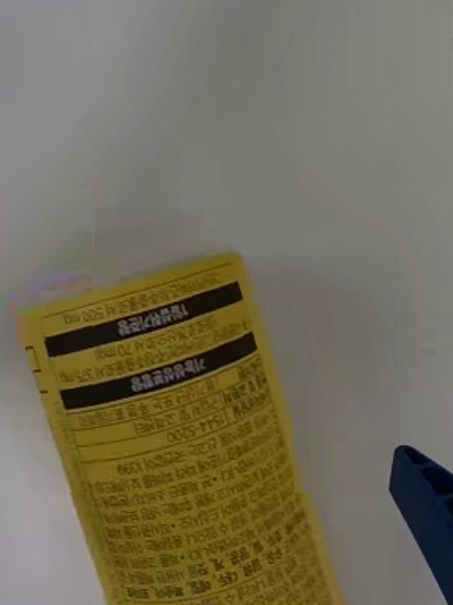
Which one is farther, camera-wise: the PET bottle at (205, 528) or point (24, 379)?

point (24, 379)

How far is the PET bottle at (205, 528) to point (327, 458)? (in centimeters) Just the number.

7.7

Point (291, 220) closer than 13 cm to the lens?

Nope

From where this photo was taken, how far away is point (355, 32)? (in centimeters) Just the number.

20.8

